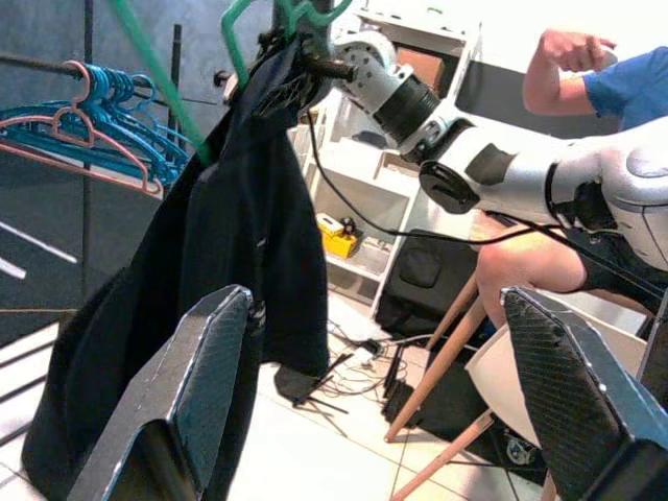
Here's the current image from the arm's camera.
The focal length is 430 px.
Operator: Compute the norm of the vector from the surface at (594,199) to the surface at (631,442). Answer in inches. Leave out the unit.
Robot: 10.2
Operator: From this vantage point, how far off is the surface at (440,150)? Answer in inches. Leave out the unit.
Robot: 14.2
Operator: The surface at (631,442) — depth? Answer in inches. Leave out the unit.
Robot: 2.5
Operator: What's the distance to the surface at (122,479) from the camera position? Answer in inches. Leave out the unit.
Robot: 2.4
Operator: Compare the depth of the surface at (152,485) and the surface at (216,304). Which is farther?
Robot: surface at (216,304)
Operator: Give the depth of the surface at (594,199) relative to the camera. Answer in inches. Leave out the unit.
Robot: 11.0
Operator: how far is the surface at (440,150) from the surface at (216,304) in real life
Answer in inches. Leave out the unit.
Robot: 12.1
